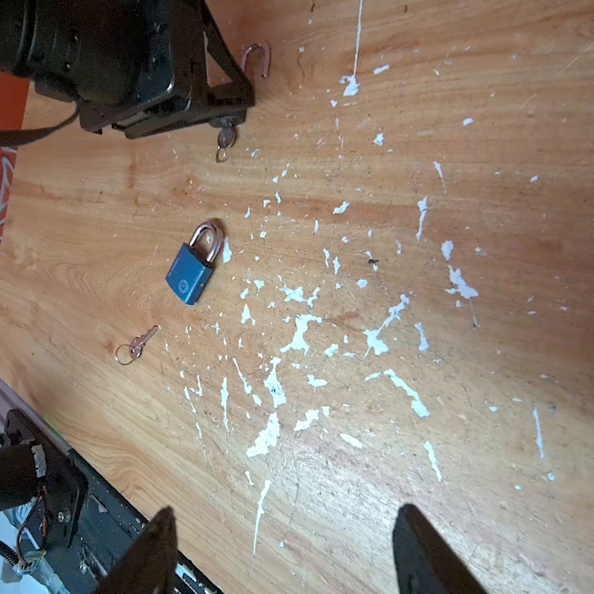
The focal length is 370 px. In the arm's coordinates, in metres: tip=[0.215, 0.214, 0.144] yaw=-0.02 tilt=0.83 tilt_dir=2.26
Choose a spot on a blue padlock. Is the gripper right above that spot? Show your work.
Blue padlock: pixel (193, 266)
Going straight down, the gripper lands at: (422, 440)
Error right in the picture ≈ -0.170 m
Error up in the picture ≈ 0.114 m
Picture right, in the arm's axes = (cos(yaw), sin(yaw)) = (cos(-0.02), sin(-0.02)) = (1.000, -0.020)
Picture up, in the arm's axes = (-sin(yaw), cos(yaw)) = (0.020, 1.000)
Move = error right × picture right + error up × picture up = -0.170 × (1.000, -0.020) + 0.114 × (0.020, 1.000) = (-0.168, 0.117) m
New position = tip + move = (0.215, 0.214) + (-0.168, 0.117) = (0.047, 0.331) m
Distance to move = √((-0.168)² + 0.117²) = 0.205 m
Lined up (within 0.02 m)? 0.205 ≥ 0.02, so no
